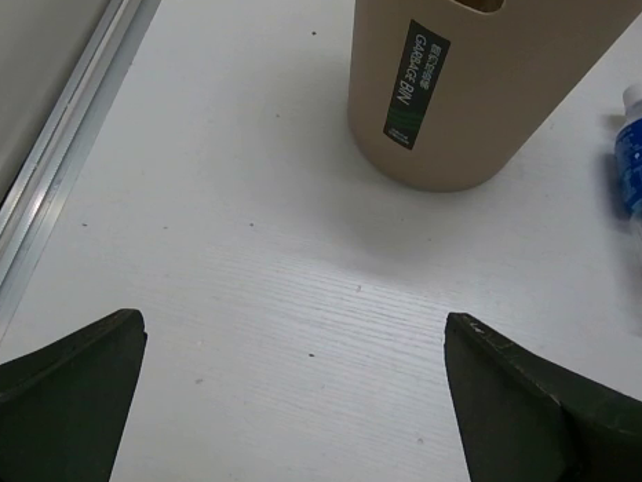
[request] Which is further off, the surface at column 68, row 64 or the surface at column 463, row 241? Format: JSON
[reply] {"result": "surface at column 68, row 64"}
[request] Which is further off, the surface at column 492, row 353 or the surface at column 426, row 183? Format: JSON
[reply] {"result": "surface at column 426, row 183"}
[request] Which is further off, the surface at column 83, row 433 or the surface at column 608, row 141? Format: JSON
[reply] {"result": "surface at column 608, row 141"}
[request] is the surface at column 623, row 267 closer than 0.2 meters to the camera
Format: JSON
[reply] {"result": false}
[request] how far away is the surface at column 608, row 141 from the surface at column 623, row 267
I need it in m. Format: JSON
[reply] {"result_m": 0.126}
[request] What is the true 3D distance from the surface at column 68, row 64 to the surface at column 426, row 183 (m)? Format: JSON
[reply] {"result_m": 0.377}
